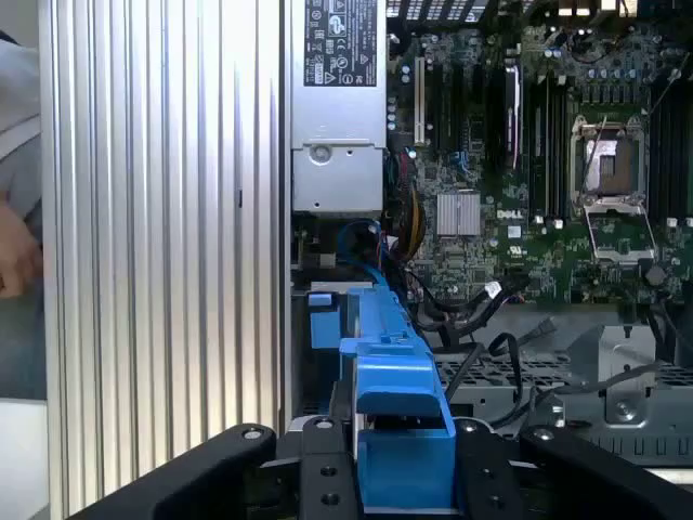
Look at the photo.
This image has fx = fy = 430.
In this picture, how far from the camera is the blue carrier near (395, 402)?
The camera sees the blue carrier near (395, 402) at a depth of 10.3 cm.
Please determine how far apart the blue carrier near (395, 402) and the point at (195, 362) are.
The Euclidean distance from the blue carrier near (395, 402) to the point at (195, 362) measures 42.0 cm.
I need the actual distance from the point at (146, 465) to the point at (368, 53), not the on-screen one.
The distance separating the point at (146, 465) and the point at (368, 53) is roughly 48.2 cm.
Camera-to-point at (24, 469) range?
Judging by eye, the point at (24, 469) is 58.8 cm from the camera.
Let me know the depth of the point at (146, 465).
Measured from the camera, the point at (146, 465) is 48.0 cm away.
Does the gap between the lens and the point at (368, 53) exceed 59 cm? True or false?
False.
